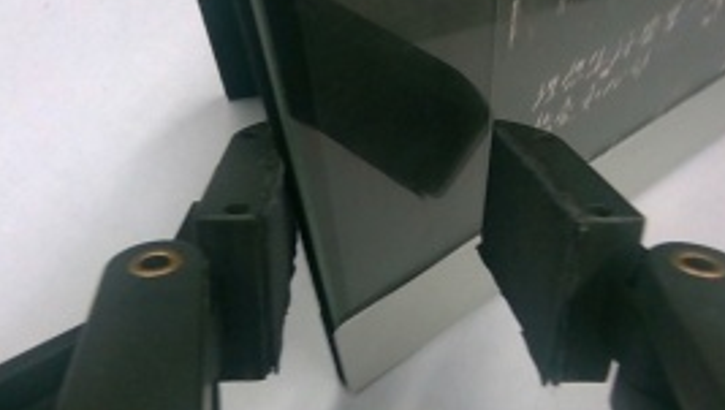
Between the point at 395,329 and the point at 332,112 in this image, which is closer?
the point at 332,112

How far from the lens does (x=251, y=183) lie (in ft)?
0.271

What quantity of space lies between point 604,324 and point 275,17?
0.188 ft

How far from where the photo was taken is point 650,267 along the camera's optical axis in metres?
0.073

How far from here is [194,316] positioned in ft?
0.210

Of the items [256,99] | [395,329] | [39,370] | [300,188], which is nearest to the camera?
[39,370]

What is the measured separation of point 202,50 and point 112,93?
0.031 meters

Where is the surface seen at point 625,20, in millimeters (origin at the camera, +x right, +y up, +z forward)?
(49, 34, 109)

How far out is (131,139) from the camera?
0.169 m

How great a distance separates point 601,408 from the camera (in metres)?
0.135

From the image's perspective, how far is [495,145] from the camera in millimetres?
98

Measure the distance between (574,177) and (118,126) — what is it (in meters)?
0.135

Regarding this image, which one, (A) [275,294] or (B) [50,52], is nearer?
(A) [275,294]

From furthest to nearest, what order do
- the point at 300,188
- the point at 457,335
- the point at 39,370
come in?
1. the point at 457,335
2. the point at 300,188
3. the point at 39,370

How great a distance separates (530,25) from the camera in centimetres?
9.2

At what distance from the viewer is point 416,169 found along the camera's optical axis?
0.096 meters

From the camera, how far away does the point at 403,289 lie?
11.3 centimetres

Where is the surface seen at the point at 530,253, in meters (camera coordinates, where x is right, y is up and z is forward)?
(0.024, -0.007, 0.085)

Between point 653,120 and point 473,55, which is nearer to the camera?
point 473,55

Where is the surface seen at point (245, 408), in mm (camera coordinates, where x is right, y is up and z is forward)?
(-26, -45, 132)

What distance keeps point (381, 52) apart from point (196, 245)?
0.035 m

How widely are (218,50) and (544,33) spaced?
10.3cm

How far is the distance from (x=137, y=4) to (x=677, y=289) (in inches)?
7.46
